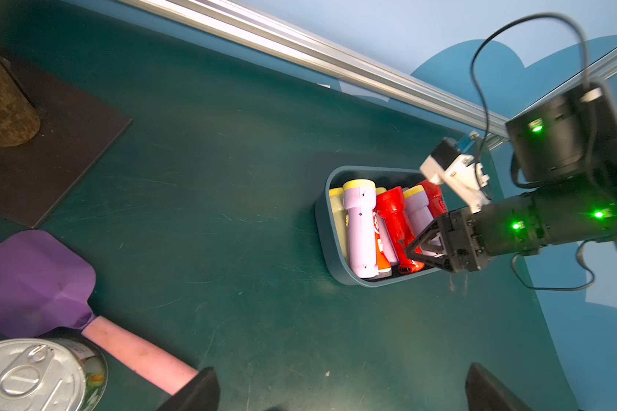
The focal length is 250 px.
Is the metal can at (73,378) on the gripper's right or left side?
Left.
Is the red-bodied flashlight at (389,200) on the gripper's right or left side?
Right.
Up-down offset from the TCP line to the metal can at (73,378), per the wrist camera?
Down by 8.1 centimeters.
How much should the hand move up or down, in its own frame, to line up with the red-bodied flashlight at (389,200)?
Down by 4.7 centimeters.
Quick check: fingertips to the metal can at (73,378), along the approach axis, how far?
4.7 centimeters.
